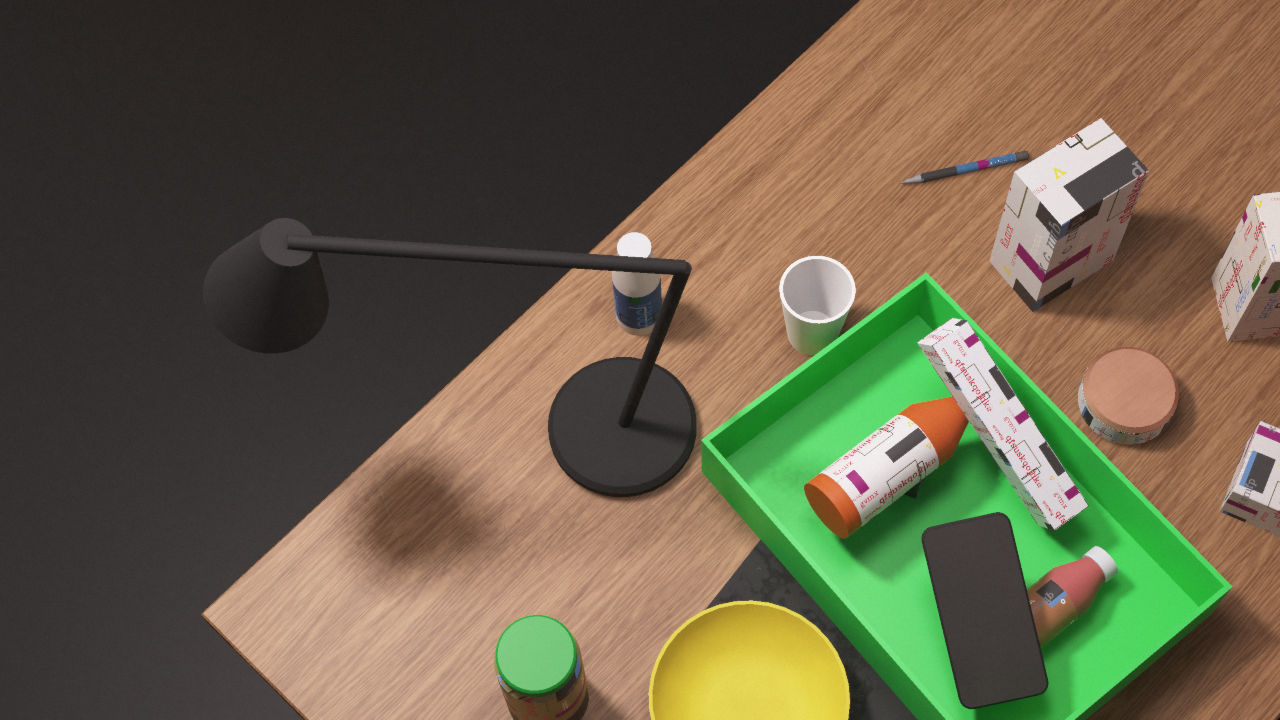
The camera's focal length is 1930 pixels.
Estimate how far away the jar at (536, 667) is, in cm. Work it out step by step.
True size: about 7.2 cm
Endpoints: (494, 667), (583, 667)
Size in pixels = 583 - 494 = 89 px
Distance from the camera = focal length * true size / size in pixels = 1930 * 7.2 / 89 = 156.1 cm
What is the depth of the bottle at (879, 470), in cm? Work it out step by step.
True size: about 15.5 cm
Endpoints: (818, 517), (960, 408)
Size in pixels = sqrt((960 - 818)^2 + (517 - 408)^2) = 179 px
Distance from the camera = focal length * true size / size in pixels = 1930 * 15.5 / 179 = 167.1 cm
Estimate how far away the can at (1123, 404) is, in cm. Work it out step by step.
True size: about 8.9 cm
Endpoints: (1106, 439), (1149, 352)
Size in pixels = sqrt((1149 - 1106)^2 + (439 - 352)^2) = 97 px
Distance from the camera = focal length * true size / size in pixels = 1930 * 8.9 / 97 = 177.1 cm
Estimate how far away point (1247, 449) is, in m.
1.70
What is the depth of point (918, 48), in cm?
192.8
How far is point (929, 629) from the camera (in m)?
1.67
